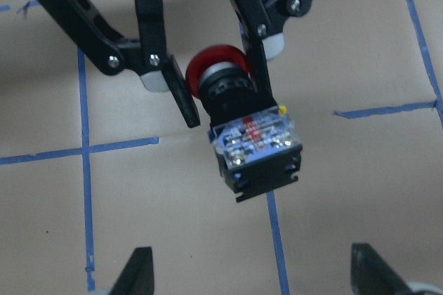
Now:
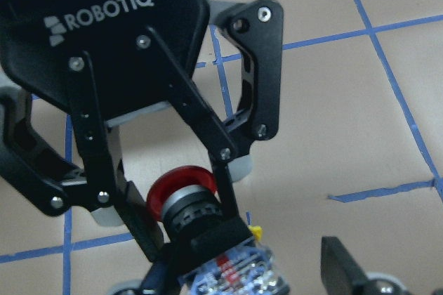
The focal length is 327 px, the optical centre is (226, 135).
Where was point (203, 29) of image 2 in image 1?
moved
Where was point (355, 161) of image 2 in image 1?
[363, 80]
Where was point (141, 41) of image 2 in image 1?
moved
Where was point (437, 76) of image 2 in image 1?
out of view
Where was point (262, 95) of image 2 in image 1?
moved
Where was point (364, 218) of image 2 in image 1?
[365, 133]
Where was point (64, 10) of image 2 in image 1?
moved
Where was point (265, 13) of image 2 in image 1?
moved
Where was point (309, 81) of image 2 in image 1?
out of view
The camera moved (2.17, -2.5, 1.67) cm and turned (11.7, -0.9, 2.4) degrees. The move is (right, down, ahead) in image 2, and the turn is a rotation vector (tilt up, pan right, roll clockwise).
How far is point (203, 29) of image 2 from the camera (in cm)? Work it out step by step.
In image 1: it moved, so can't triangulate
Depth by eye: about 13.1 cm
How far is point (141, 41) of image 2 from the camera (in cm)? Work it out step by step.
In image 1: it moved, so can't triangulate
Depth by eye: about 12.6 cm
